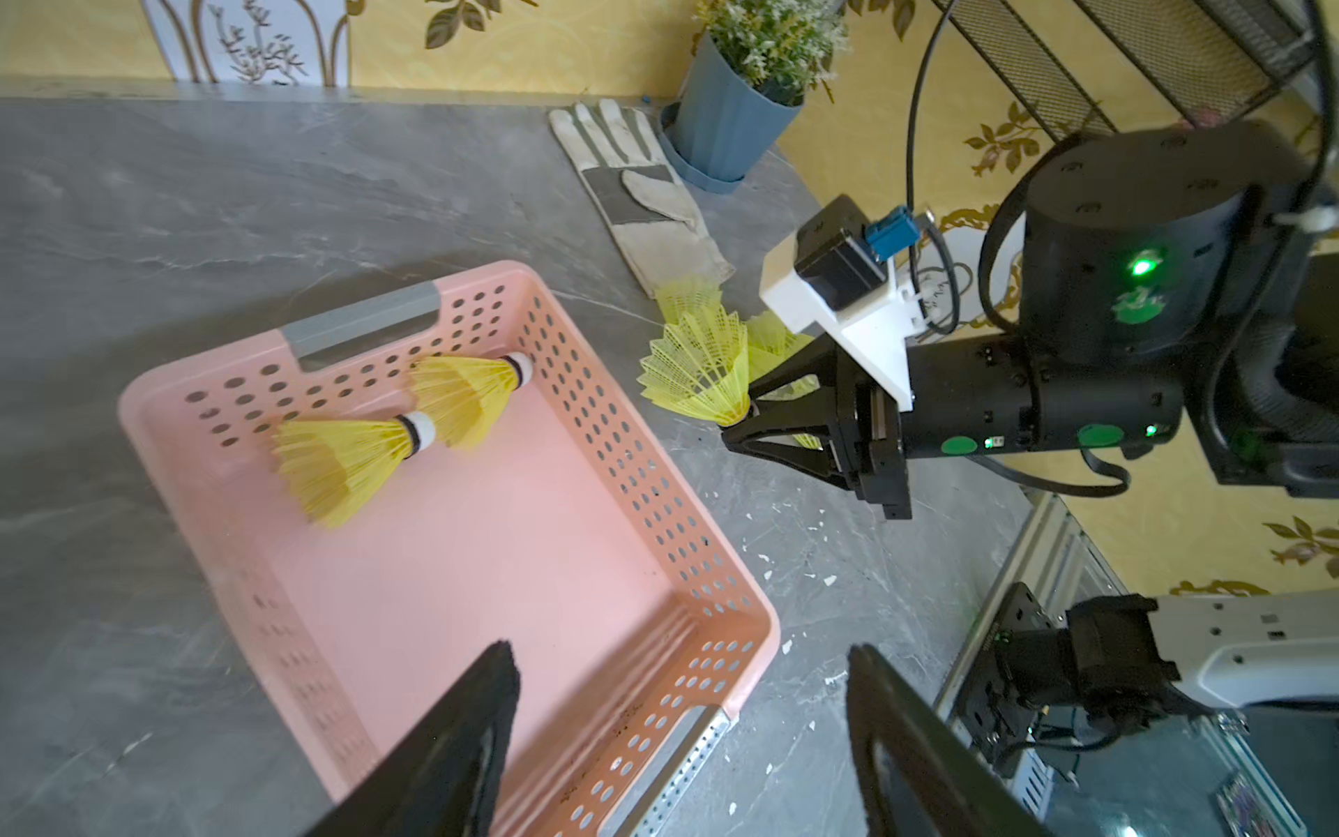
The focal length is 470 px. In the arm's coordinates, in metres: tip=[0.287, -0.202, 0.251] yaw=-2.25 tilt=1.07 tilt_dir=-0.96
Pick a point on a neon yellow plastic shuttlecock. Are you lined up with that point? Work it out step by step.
Neon yellow plastic shuttlecock: at (694, 370)
Where the gripper would land if lowered vertically: (492, 688)
Error right in the picture ~ 0.062 m
Error up in the picture ~ 0.146 m
Picture right, in the arm's axes = (cos(yaw), sin(yaw)) = (cos(-2.25), sin(-2.25)) = (-0.628, -0.778)
Picture up, in the arm's axes = (-sin(yaw), cos(yaw)) = (0.778, -0.628)
Move = error right * picture right + error up * picture up = 0.062 * (-0.628, -0.778) + 0.146 * (0.778, -0.628) = (0.075, -0.140) m
Target = tip + move = (0.287, -0.202) + (0.075, -0.140) = (0.362, -0.342) m
Length of the move = sqrt(0.075**2 + (-0.140)**2) = 0.159 m
Lined up (within 0.02 m)? 0.159 >= 0.02, so no
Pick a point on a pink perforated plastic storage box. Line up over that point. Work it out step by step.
Pink perforated plastic storage box: at (551, 542)
Where the gripper would land if lowered vertically: (492, 688)
Error right in the picture ~ 0.024 m
Error up in the picture ~ 0.085 m
Picture right, in the arm's axes = (cos(yaw), sin(yaw)) = (cos(-2.25), sin(-2.25)) = (-0.628, -0.778)
Picture up, in the arm's axes = (-sin(yaw), cos(yaw)) = (0.778, -0.628)
Move = error right * picture right + error up * picture up = 0.024 * (-0.628, -0.778) + 0.085 * (0.778, -0.628) = (0.051, -0.072) m
Target = tip + move = (0.287, -0.202) + (0.051, -0.072) = (0.338, -0.274) m
Length of the move = sqrt(0.051**2 + (-0.072)**2) = 0.088 m
Already lined up (within 0.02 m)? 0.088 >= 0.02, so no
